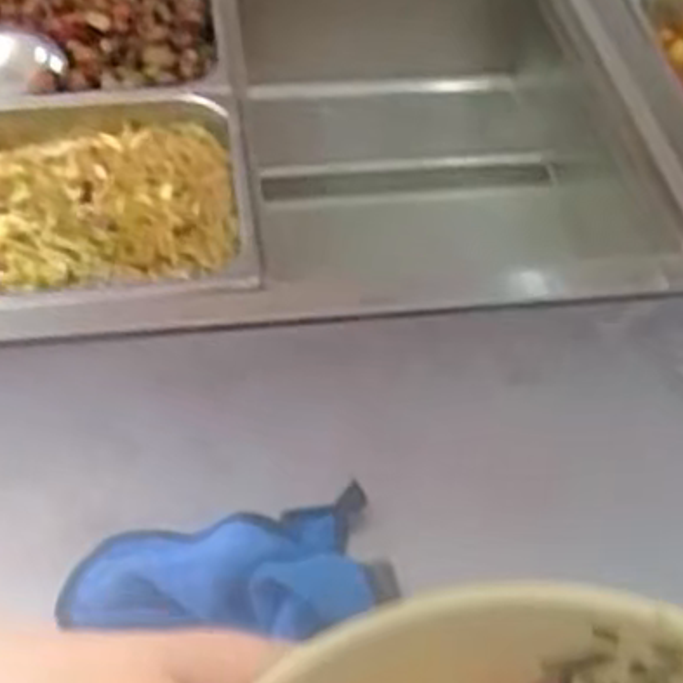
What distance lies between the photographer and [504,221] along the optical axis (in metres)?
1.174

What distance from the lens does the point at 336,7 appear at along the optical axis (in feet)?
4.201

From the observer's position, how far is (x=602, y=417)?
73.7 centimetres

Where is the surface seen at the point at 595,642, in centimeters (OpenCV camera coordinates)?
(7.0, 8.3, 31.6)

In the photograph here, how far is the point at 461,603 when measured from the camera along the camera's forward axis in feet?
1.015

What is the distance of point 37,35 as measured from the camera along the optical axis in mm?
1054

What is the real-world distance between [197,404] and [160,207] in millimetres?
235

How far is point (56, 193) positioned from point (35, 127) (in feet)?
0.334

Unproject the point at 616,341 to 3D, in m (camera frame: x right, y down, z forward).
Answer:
(0.183, 0.001, 0.776)

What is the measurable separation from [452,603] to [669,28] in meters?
0.993

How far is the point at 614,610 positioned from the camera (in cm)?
30.7

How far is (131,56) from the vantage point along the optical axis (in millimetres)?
1065

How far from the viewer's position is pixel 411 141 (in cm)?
123.0

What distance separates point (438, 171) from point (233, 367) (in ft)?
1.707

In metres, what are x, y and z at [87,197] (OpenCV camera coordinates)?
(-0.194, -0.109, 0.922)

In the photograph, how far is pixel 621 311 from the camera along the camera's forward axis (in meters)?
0.791

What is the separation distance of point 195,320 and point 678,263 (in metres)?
0.342
